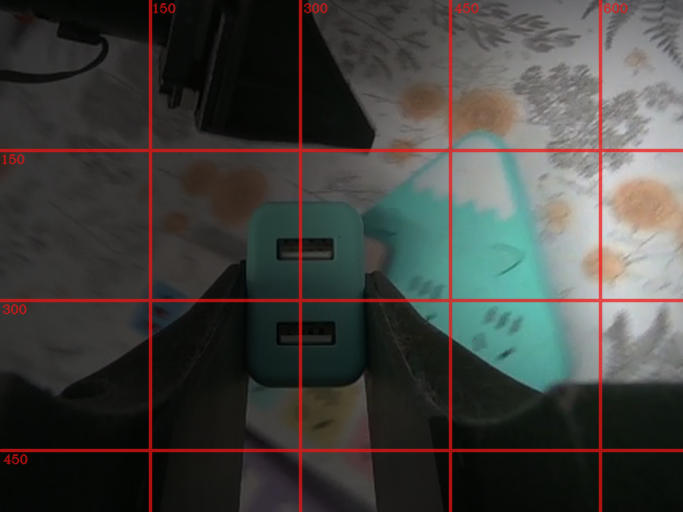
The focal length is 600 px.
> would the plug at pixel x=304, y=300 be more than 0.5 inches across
Yep
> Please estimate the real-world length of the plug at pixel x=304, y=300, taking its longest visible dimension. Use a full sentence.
A ruler laid along the plug at pixel x=304, y=300 would read about 1.5 inches.
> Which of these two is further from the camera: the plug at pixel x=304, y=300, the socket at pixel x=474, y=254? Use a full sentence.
Out of the plug at pixel x=304, y=300 and the socket at pixel x=474, y=254, the one further from the camera is the socket.
